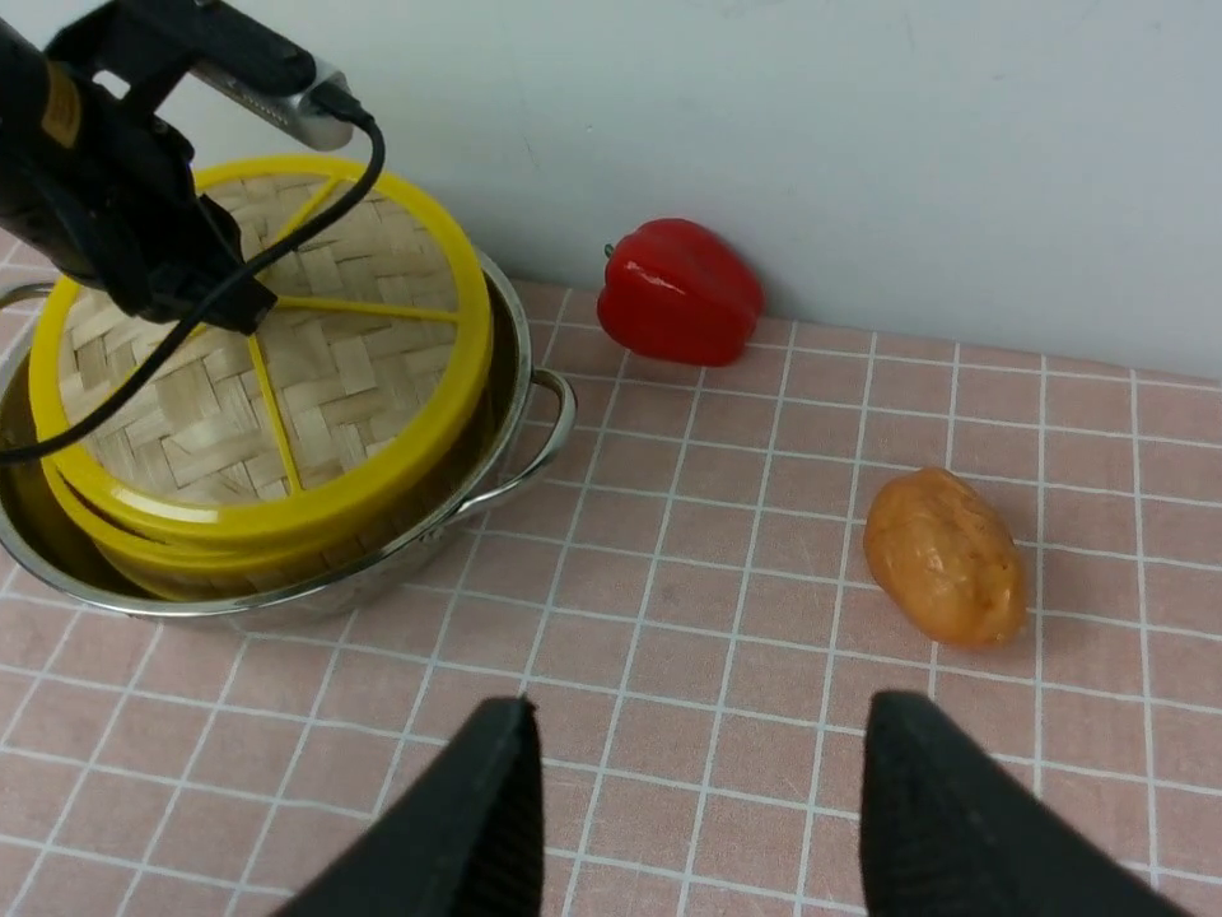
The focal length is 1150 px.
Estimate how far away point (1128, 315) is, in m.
0.646
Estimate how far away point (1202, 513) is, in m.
0.598
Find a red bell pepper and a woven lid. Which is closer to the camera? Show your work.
Red bell pepper: pixel (681, 297), depth ≈ 63.9 cm
Woven lid: pixel (292, 422), depth ≈ 55.1 cm
Compare the depths: 55.1 < 63.9
Closer: woven lid
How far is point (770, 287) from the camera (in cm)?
69.7
